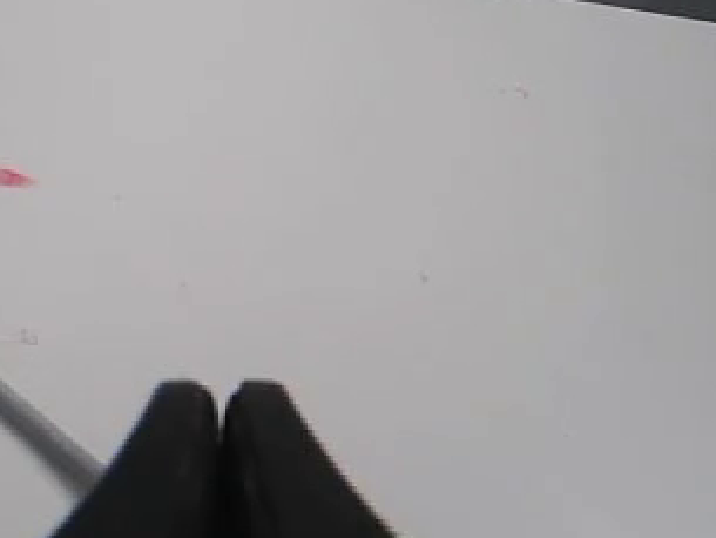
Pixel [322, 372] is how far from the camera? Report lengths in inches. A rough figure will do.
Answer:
16
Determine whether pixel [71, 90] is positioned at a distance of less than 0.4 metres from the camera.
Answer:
Nope.
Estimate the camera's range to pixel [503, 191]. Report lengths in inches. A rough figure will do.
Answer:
20
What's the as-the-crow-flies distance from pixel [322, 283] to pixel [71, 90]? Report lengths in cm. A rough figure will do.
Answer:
17
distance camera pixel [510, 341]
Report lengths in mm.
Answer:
431
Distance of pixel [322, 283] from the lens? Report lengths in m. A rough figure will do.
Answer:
0.44
